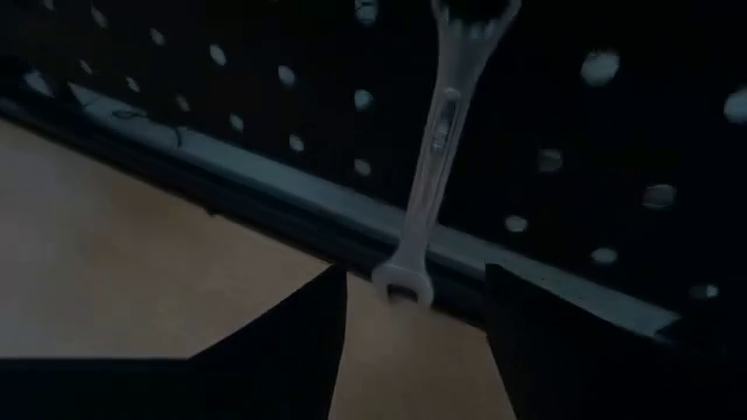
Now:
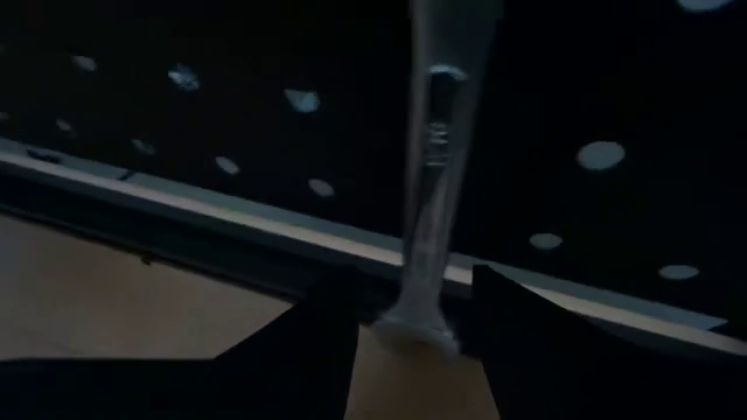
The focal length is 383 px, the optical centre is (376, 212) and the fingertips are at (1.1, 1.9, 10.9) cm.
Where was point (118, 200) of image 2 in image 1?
[197, 163]
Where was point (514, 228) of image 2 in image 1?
[489, 210]
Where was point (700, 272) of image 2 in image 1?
[618, 257]
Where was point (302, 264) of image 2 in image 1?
[331, 228]
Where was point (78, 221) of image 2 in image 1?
[162, 173]
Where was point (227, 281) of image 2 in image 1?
[268, 234]
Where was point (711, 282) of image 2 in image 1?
[626, 266]
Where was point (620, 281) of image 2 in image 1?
[565, 262]
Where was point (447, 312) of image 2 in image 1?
[428, 268]
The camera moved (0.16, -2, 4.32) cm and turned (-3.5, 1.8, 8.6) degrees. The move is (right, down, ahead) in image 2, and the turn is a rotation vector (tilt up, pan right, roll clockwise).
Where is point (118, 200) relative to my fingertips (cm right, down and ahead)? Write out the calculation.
In image 1: (197, 163)
Lens distortion: small
Corrected for the turn = (197, 163) rotated by (3.5, -1.8, -8.6) degrees = (173, 167)
Shift in x = 173 - 118 = 55 px
Pixels from centre = 173 - 376 = -203 px
Depth = (focal length * move right - pixels from centre * move ahead) / shift = (383 * 0.16 - (-203) * 4.32) / 55 = (61.28 - (-876.96)) / 55 = 938.24 / 55 = 17.1 cm
Right of the camera: about -11.7 cm
Down from the camera: about -0.6 cm
Offset = (right, down, depth) - fingertips = (-11.7, -0.6, 17.1) - (1.1, 1.9, 10.9) = (-12.8, -2.5, 6.2) cm
Is that point where the fingertips would close? no
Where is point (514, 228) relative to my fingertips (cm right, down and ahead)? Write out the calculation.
In image 1: (489, 210)
Lens distortion: small
Corrected for the turn = (489, 210) rotated by (3.5, -1.8, -8.6) degrees = (473, 171)
Shift in y = 171 - 228 = -57 px
Pixels from centre = 171 - 212 = -41 px
Depth = (focal length * move down - pixels from centre * move ahead) / shift = (383 * (-2) - (-41) * 4.32) / (-57) = (-766 - (-177.12)) / (-57) = -588.88 / (-57) = 10.3 cm
Right of the camera = (x - centre x) * depth / focal length = (514 - 376) * 10.3 / 383 = 3.7 cm
Down from the camera = (y - centre y) * depth / focal length = (228 - 212) * 10.3 / 383 = 0.4 cm
Offset = (right, down, depth) - fingertips = (3.7, 0.4, 10.3) - (1.1, 1.9, 10.9) = (2.6, -1.5, -0.6) cm
Is that point where the fingertips would close? maybe
